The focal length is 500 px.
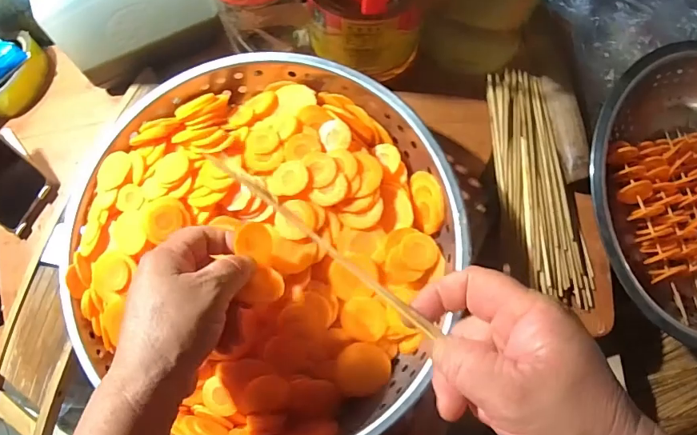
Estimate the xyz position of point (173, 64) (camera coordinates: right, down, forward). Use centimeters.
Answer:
(-19.8, -17.3, 50.9)

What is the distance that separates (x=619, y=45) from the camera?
1.750 ft

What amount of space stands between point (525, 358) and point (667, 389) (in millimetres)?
544

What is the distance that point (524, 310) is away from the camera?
216 millimetres

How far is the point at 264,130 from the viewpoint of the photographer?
0.405 m

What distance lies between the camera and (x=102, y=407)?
0.760 feet

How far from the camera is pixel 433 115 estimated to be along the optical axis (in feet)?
1.643

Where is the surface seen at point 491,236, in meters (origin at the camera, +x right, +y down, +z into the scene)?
(0.134, 0.017, 0.451)

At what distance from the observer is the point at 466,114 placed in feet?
1.661

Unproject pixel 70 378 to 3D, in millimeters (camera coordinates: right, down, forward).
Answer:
(-281, 142, 411)

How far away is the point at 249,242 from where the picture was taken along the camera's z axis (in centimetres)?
34.3

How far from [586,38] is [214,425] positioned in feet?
1.965

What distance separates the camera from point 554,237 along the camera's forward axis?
1.471ft

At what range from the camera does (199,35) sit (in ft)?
1.607
